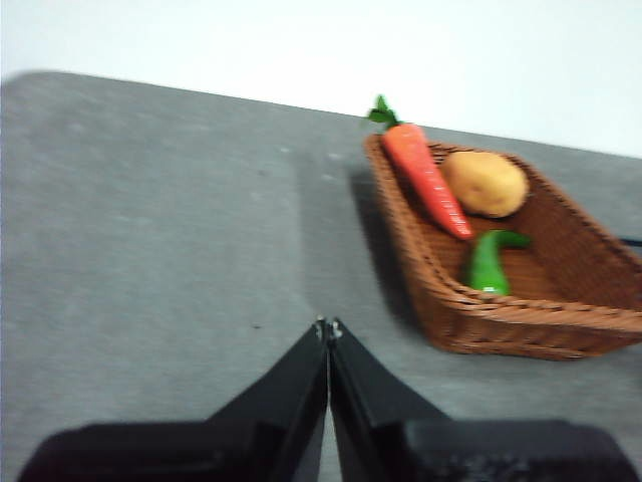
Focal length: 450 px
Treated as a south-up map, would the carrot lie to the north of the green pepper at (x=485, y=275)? No.
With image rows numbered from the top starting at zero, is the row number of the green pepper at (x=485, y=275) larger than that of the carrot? Yes.
